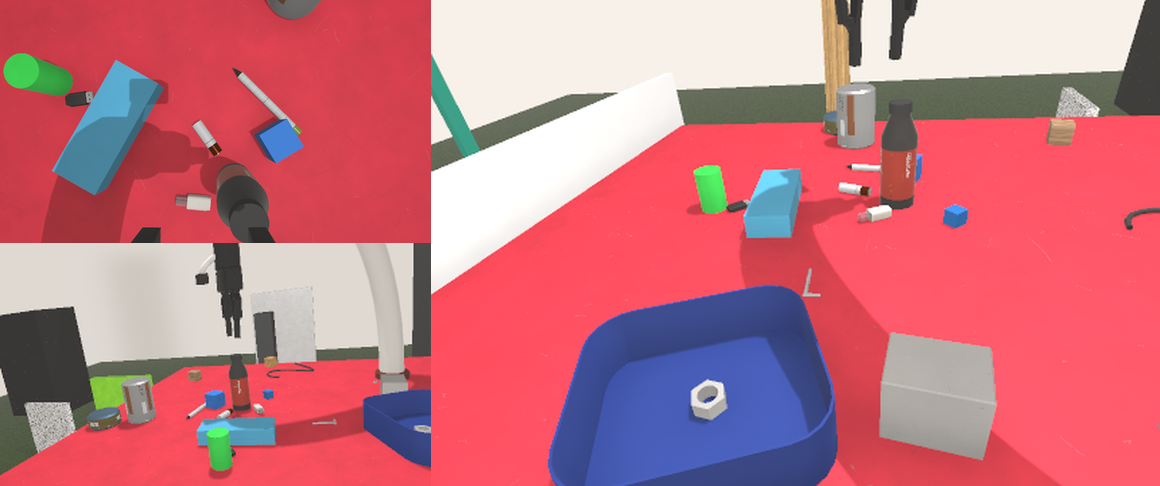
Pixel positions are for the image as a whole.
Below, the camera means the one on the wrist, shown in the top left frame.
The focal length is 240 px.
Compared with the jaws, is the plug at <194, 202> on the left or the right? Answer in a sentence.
To line up with the plug at <194, 202>, the gripper must shift left.

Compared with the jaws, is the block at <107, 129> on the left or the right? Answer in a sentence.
To line up with the block at <107, 129>, the gripper must shift left.

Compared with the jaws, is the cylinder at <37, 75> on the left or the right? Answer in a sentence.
To line up with the cylinder at <37, 75>, the gripper must shift left.

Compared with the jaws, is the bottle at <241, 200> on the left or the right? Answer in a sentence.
To line up with the bottle at <241, 200>, the gripper must shift right.

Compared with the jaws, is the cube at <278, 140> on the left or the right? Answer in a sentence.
To line up with the cube at <278, 140>, the gripper must shift right.

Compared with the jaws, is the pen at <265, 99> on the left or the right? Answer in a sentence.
To line up with the pen at <265, 99>, the gripper must shift right.

